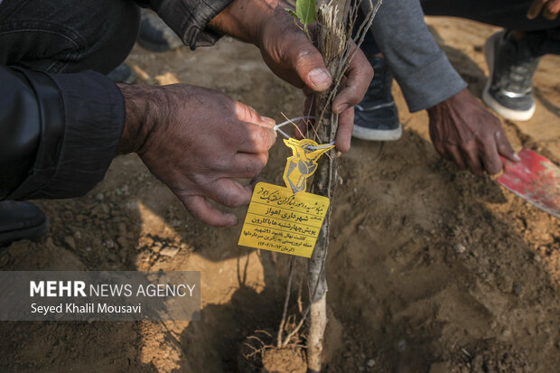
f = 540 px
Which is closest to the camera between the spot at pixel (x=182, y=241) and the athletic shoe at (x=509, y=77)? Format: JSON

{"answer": "spot at pixel (x=182, y=241)"}

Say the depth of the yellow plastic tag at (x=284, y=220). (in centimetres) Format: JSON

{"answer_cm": 46.4}

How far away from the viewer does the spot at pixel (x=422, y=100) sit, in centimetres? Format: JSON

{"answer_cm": 65.4}

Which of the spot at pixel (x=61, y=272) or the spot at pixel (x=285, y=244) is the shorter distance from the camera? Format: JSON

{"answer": "spot at pixel (x=285, y=244)"}

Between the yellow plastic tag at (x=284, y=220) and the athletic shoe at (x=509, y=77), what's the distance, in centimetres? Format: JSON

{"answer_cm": 53.2}

